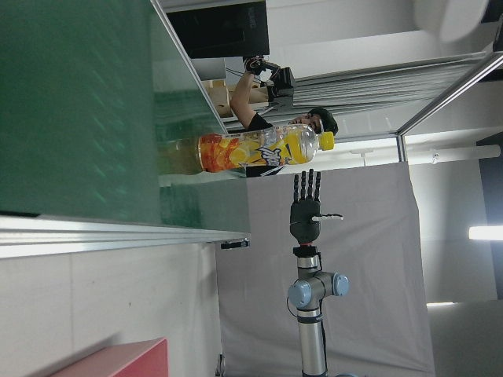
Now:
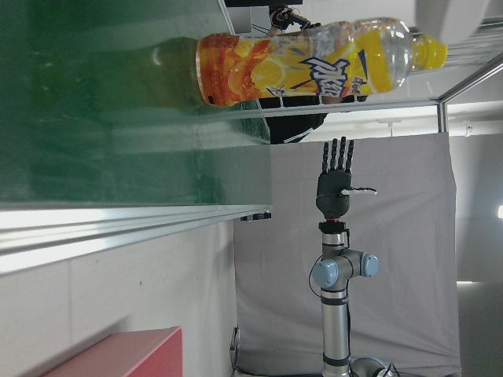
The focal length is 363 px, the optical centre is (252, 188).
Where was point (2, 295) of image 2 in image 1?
[22, 305]
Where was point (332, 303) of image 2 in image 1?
[307, 321]
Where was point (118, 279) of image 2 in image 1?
[110, 299]
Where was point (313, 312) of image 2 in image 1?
[294, 335]
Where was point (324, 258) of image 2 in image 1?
[299, 279]
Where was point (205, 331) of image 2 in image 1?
[190, 355]
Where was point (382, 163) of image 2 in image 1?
[350, 191]
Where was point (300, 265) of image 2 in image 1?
[280, 290]
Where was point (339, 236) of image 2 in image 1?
[312, 259]
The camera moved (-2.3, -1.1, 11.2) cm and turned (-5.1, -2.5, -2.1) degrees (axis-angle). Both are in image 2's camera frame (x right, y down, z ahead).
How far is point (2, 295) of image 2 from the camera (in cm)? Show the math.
In image 1: (22, 305)
Lens distortion: small
Without the rotation = (22, 305) rotated by (5.1, 2.5, 2.1) degrees = (45, 260)
Disparity in x = 45 − 2 = 43 px
Pixels from centre = 45 − 252 = -207 px
Depth = (focal length × move right − pixels from centre × move ahead) / disparity = (363 × (-2.3) − (-207) × 11.2) / 43 = (-834.9 − (-2318.4)) / 43 = 1483.5 / 43 = 34.5 cm
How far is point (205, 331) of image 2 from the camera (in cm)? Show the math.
In image 1: (190, 355)
Lens distortion: small
Without the rotation = (190, 355) rotated by (5.1, 2.5, 2.1) degrees = (203, 314)
Disparity in y = 314 − 331 = -17 px
Pixels from centre = 314 − 188 = 126 px
Depth = (focal length × move down − pixels from centre × move ahead) / disparity = (363 × (-1.1) − 126 × 11.2) / (-17) = (-399.3 − 1411.2) / (-17) = -1810.5 / (-17) = 106.5 cm
